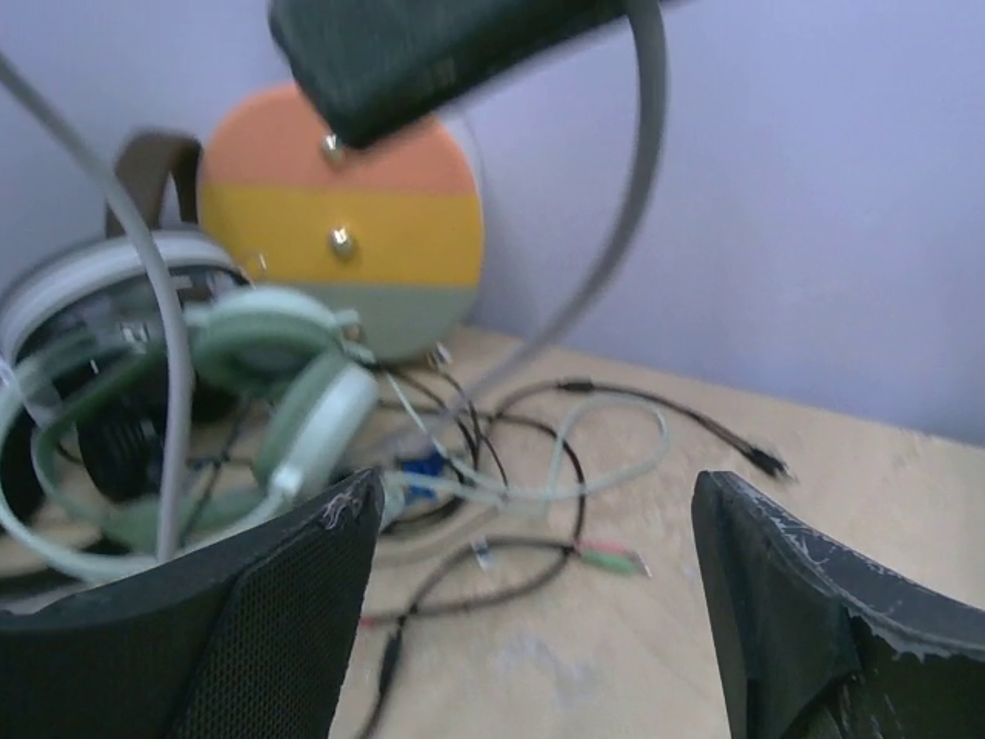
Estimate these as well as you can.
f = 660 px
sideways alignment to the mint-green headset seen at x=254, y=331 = 20 cm to the left
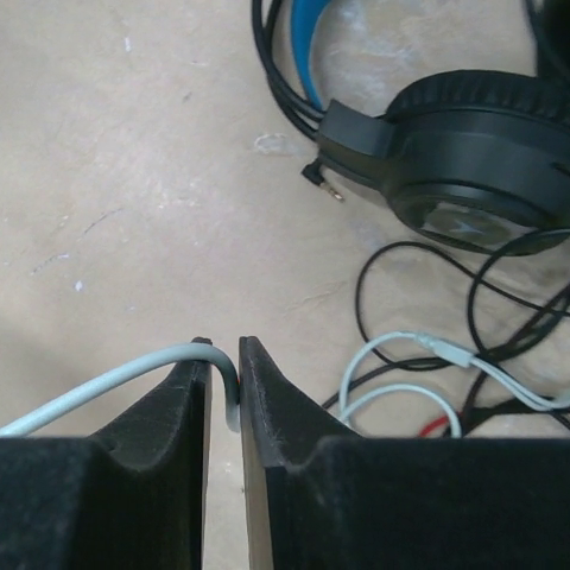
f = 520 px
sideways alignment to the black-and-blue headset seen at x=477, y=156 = 10 cm to the right
